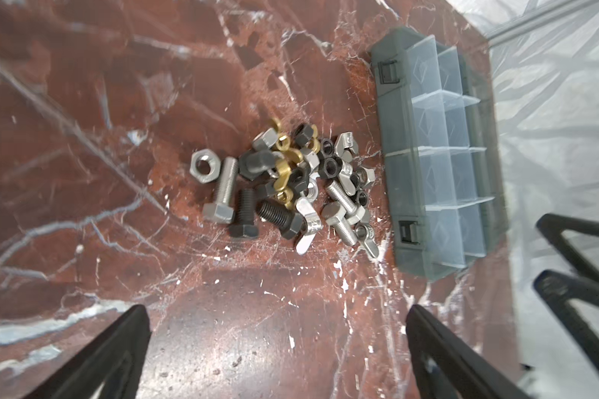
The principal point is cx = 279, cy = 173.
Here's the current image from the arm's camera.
<question>Please provide the x, y, z coordinates, in millimetres, of the large silver hex nut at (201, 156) in a frame centered at the closed fingertips of the gripper and aligned with the camera (x forward, y left, z up).</question>
<answer>109, 62, 65</answer>
